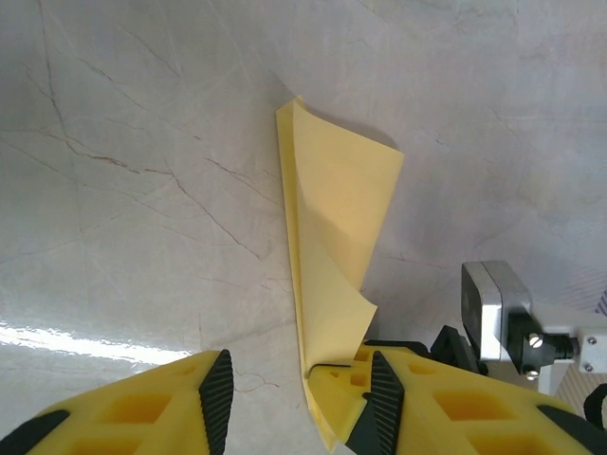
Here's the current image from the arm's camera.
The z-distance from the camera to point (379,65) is 0.19 m.
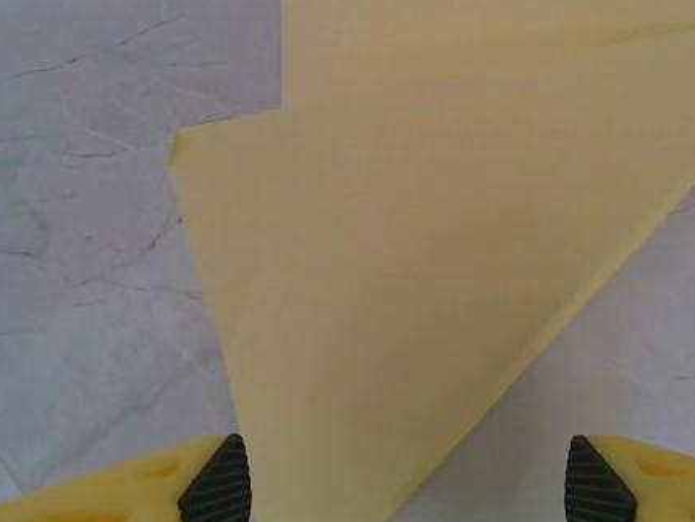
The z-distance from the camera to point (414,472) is 0.13 m.
